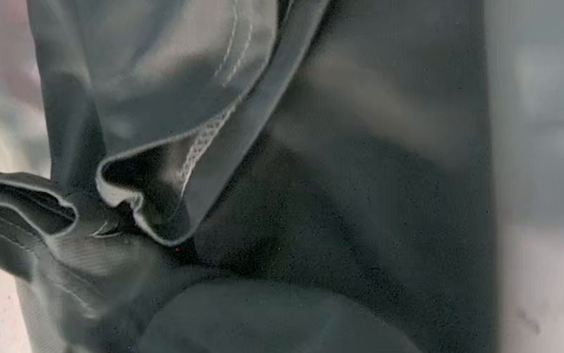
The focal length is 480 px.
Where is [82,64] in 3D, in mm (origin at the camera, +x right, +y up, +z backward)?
(-89, 47, -203)

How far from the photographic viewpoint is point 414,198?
13.6 centimetres

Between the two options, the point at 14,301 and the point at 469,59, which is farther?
the point at 14,301

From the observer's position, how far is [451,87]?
0.123 m

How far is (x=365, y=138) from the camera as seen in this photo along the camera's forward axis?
5.53 inches

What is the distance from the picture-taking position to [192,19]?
14.6 cm

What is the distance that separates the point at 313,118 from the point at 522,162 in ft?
0.188

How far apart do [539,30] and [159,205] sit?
122 millimetres

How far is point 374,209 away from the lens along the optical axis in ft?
0.471

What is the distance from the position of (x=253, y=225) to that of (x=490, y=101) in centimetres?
8.4

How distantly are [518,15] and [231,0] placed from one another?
0.243 feet

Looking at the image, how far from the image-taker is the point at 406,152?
0.441 feet

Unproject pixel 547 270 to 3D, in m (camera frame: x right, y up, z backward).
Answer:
(0.062, -0.020, -0.121)

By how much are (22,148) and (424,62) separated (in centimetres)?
26.6

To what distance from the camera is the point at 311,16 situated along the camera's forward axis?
126 millimetres

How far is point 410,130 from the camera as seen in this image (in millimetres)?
132

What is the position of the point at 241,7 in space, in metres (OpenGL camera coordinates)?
(-0.012, 0.046, -0.132)

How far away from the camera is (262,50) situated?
0.445 feet

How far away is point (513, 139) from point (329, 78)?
5.1 centimetres
